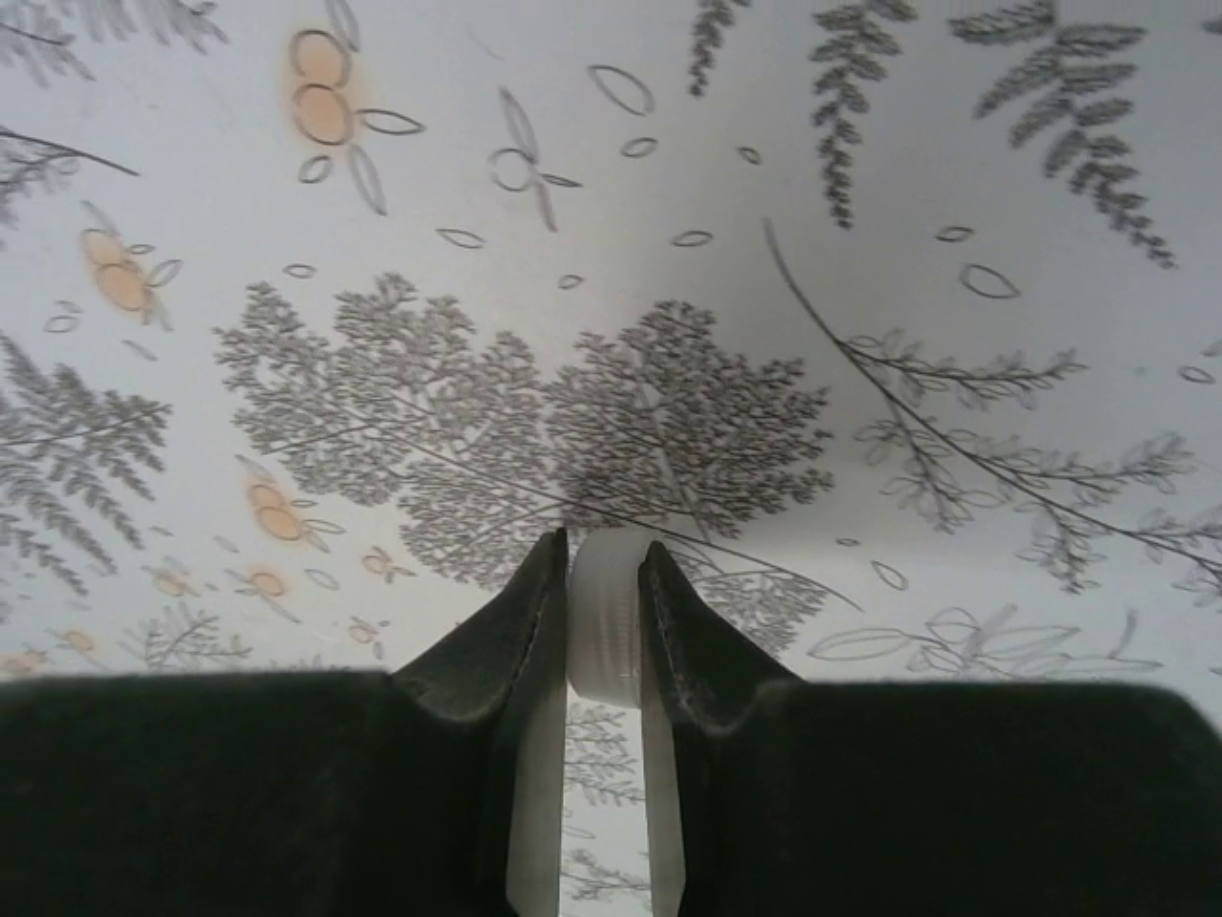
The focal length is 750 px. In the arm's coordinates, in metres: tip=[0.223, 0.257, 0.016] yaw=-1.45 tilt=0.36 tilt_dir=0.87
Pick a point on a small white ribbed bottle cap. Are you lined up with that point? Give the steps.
Small white ribbed bottle cap: pixel (606, 612)
Where the gripper would land: (605, 552)
Offset right in the picture ≈ 0.004 m
Offset up in the picture ≈ 0.002 m
Picture right, in the arm's axes = (cos(yaw), sin(yaw)) = (cos(-1.45), sin(-1.45)) = (0.121, -0.993)
Picture up, in the arm's axes = (-sin(yaw), cos(yaw)) = (0.993, 0.121)
Move = offset right × picture right + offset up × picture up = 0.004 × (0.121, -0.993) + 0.002 × (0.993, 0.121) = (0.002, -0.004) m
Target = tip + move = (0.223, 0.257) + (0.002, -0.004) = (0.225, 0.253) m
Distance to move = √(0.002² + (-0.004)²) = 0.004 m
Lined up (within 0.02 m)? 0.004 < 0.02, so yes
